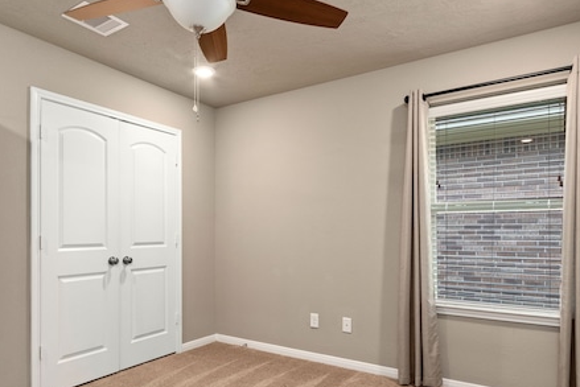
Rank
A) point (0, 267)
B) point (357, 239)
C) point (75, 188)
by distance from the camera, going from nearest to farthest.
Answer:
point (0, 267) < point (75, 188) < point (357, 239)

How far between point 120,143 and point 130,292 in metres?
1.26

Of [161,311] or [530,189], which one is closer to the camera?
[530,189]

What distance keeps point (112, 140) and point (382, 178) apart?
7.34ft

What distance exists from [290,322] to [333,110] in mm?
2001

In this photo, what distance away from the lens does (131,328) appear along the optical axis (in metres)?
3.56

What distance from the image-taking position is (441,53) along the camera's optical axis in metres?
3.45

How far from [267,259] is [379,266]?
1138 millimetres

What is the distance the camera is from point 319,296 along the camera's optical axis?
3.92 metres

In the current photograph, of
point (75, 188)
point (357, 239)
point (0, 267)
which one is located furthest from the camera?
point (357, 239)

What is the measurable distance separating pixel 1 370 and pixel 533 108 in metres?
3.94

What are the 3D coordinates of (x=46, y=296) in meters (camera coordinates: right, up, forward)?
(-1.72, -0.73, 2.91)

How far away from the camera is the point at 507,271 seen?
315 cm

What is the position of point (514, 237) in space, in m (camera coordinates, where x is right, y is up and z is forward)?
(1.56, -0.31, 3.15)

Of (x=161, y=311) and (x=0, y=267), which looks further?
(x=161, y=311)

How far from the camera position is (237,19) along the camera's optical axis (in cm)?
281

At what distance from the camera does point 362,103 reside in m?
3.81

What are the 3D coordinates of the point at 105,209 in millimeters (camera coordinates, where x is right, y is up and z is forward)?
(-1486, -129, 3384)

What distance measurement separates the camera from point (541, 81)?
303 centimetres

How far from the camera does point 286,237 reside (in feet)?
13.6

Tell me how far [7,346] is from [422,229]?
299 centimetres

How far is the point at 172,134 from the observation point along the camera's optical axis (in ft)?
13.5

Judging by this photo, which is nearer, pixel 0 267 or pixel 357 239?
pixel 0 267
